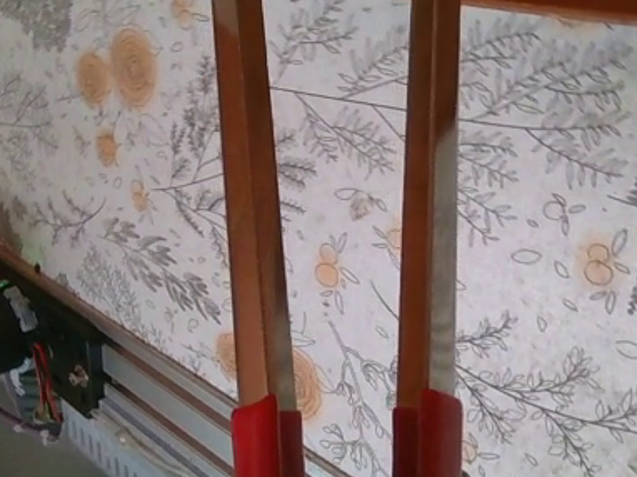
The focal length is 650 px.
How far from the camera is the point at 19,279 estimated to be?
47.6 cm

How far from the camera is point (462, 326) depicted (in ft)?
0.79

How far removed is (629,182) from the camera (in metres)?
0.19

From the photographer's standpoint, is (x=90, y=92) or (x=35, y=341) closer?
(x=90, y=92)

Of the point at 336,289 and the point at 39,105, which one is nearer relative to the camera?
the point at 336,289

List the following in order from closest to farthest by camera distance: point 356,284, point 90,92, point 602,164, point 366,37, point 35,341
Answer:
1. point 602,164
2. point 366,37
3. point 356,284
4. point 90,92
5. point 35,341

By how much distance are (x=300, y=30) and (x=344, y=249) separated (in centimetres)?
8.9

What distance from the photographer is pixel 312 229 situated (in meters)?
0.28

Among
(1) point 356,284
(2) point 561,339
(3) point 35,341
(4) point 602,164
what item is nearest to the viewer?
(4) point 602,164

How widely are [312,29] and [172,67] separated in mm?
92

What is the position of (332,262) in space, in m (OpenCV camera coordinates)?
(0.006, 0.011, 0.278)

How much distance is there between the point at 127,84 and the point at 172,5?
5.7cm

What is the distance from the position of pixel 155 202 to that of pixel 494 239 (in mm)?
200

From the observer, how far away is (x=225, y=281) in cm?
33.0

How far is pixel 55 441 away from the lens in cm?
51.3

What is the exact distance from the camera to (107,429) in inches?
17.44

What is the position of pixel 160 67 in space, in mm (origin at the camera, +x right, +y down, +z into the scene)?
(-77, -83, 327)

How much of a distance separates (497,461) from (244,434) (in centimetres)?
20.0

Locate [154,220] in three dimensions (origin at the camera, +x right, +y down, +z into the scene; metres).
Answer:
(-0.090, -0.009, 0.362)

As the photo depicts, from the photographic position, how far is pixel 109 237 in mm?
397

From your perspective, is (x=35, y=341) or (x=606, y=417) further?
(x=35, y=341)

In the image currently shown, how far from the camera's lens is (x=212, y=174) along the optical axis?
0.32 metres

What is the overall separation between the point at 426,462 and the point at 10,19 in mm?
431
